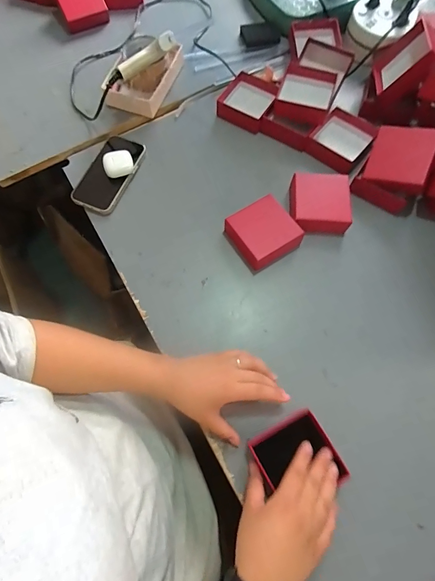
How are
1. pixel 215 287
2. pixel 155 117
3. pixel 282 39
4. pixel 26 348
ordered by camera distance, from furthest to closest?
1. pixel 282 39
2. pixel 155 117
3. pixel 215 287
4. pixel 26 348

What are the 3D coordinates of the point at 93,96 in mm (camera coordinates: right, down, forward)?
(-230, -359, 621)

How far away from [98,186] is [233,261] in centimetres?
26.6

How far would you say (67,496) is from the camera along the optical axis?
0.893 ft

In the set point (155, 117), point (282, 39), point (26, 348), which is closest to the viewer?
point (26, 348)

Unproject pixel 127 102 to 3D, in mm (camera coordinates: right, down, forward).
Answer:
(-164, -338, 609)

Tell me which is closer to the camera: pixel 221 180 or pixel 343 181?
pixel 343 181

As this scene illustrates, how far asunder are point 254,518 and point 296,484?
57 mm

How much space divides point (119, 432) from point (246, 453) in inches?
6.37

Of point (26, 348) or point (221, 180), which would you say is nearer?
point (26, 348)

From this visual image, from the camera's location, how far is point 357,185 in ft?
1.861

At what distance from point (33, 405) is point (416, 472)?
47.5 cm

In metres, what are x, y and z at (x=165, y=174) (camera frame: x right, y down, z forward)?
(-0.101, -0.219, 0.643)

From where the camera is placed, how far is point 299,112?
584 millimetres

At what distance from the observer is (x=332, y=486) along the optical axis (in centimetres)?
39.2

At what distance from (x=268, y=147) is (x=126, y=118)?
270 millimetres

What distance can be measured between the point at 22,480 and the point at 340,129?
2.260ft

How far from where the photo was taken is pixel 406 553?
41.3cm

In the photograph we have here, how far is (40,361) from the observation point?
1.282ft

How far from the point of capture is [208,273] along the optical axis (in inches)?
20.65

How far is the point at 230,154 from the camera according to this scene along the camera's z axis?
0.650 metres

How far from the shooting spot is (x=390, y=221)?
1.837 feet

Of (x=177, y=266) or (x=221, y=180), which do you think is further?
(x=221, y=180)
